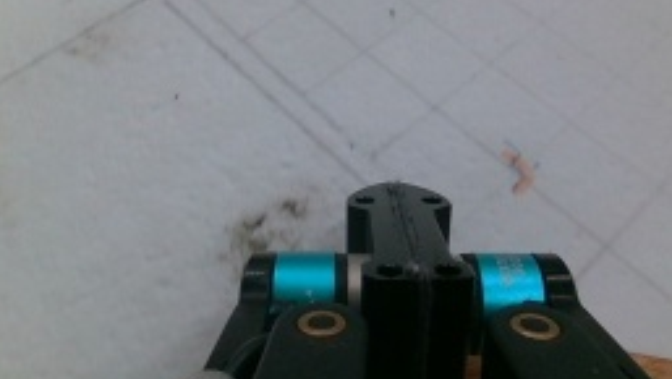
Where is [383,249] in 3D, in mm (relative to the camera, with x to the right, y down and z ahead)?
(6, 8, 77)

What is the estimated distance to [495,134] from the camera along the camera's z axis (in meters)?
0.126

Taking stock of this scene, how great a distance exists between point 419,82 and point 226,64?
0.153ft

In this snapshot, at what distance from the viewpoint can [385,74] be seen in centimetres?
13.6

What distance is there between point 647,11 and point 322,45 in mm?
83

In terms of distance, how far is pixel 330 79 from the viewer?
13.5 centimetres

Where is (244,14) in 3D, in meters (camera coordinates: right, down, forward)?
(-0.023, -0.045, 0.146)

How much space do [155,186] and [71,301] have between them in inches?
1.12

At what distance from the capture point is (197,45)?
0.142 metres

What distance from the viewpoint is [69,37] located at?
14.4cm

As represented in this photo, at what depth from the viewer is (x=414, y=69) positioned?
0.136 metres

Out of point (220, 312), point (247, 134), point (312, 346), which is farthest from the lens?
point (247, 134)

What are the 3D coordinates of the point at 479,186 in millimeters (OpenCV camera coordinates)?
(30, -1, 120)

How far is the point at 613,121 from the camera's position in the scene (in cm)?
12.8

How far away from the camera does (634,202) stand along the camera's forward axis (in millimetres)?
117

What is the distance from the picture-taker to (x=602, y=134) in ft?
0.412

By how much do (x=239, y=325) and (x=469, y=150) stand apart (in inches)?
2.78

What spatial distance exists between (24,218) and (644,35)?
14.9 cm

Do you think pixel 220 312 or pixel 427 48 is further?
pixel 427 48

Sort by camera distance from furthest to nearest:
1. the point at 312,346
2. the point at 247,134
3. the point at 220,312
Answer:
the point at 247,134 > the point at 220,312 > the point at 312,346

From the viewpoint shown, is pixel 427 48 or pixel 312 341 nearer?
pixel 312 341

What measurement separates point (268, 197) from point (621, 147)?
77 mm
